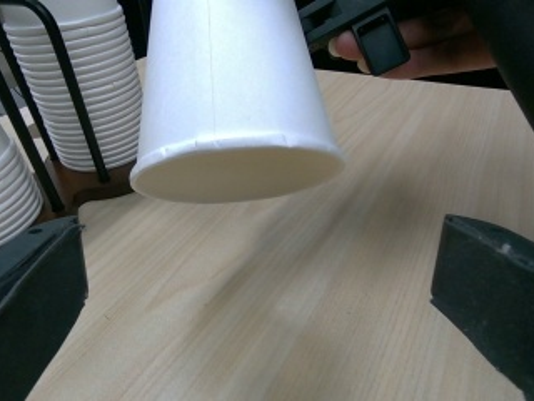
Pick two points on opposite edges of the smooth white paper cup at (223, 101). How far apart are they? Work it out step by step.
Physical size ≈ 6.1 cm
Opposite edges: (144, 101), (321, 101)
Size in pixels = 321 - 144 = 177 px
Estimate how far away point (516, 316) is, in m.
0.064
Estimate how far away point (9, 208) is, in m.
0.204
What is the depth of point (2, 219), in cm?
20.2
